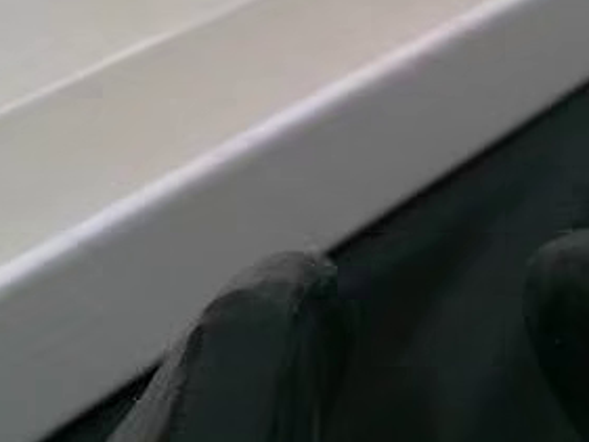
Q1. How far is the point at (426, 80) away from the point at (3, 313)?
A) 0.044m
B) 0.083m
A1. B) 0.083m

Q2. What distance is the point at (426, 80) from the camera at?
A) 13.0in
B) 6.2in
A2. B) 6.2in

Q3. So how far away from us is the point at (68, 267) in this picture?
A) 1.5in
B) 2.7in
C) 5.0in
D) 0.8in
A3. C) 5.0in

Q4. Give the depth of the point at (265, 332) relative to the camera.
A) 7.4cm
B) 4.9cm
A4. A) 7.4cm

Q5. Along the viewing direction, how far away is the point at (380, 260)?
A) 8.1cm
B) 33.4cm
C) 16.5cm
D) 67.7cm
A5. C) 16.5cm

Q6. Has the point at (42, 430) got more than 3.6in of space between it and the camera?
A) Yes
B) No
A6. A) Yes

